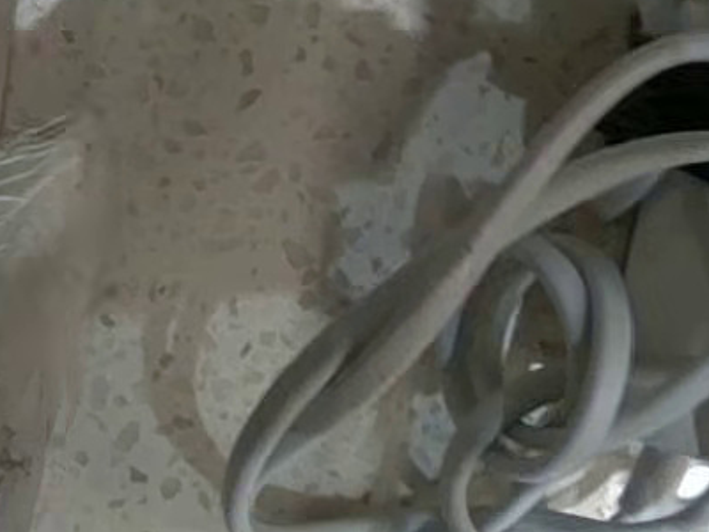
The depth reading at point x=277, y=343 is 24cm.
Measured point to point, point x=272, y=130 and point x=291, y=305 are 4cm apart.
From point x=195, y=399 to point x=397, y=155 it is 6cm.
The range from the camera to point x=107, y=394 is 23cm.
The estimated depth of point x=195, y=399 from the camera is 24cm.
